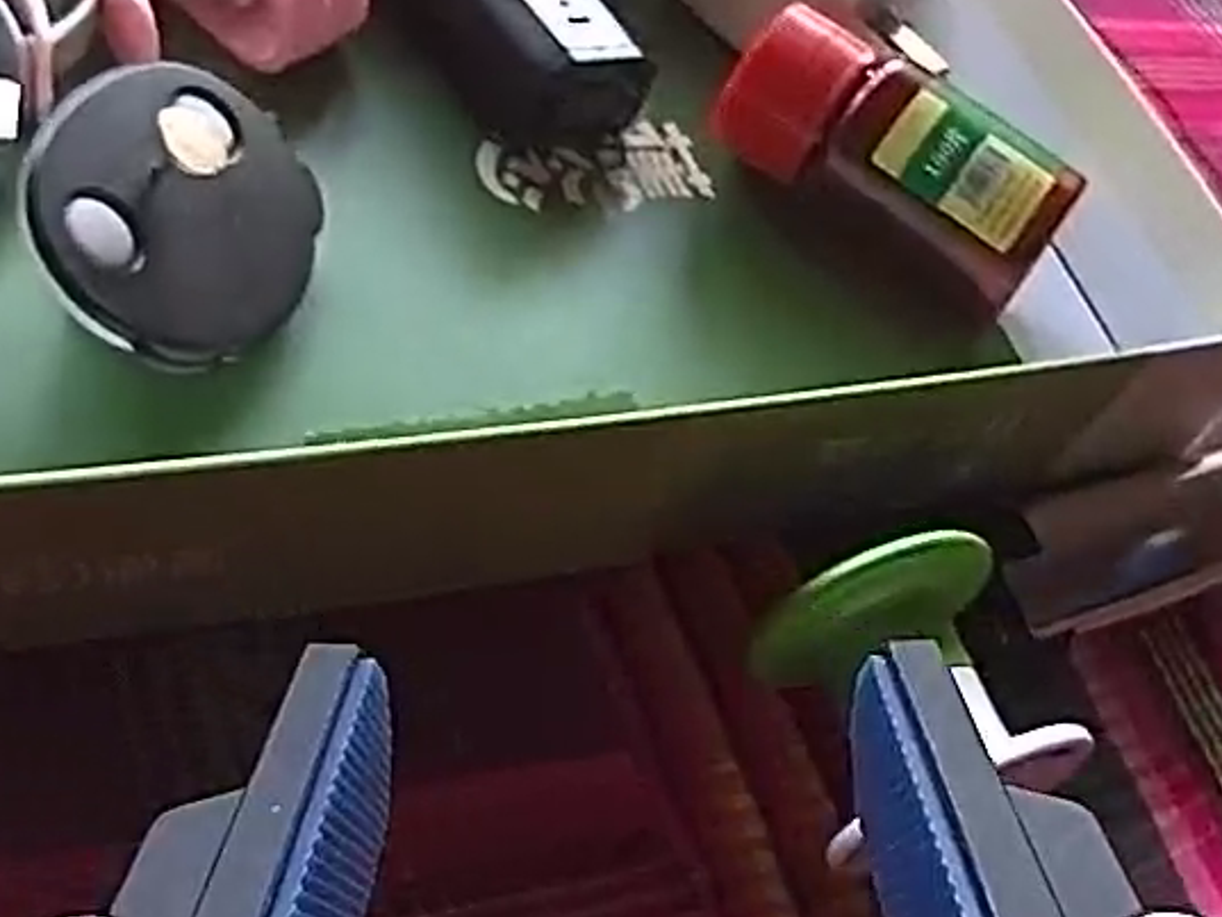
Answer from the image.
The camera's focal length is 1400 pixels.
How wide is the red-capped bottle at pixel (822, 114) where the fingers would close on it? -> Edge to edge, the red-capped bottle at pixel (822, 114) spans 1.2 in.
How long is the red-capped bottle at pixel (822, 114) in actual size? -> Measured end to end, the red-capped bottle at pixel (822, 114) is approximately 2.2 in.
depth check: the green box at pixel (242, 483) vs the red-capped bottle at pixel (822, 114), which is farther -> Between the green box at pixel (242, 483) and the red-capped bottle at pixel (822, 114), the greater distance from the camera belongs to the red-capped bottle.
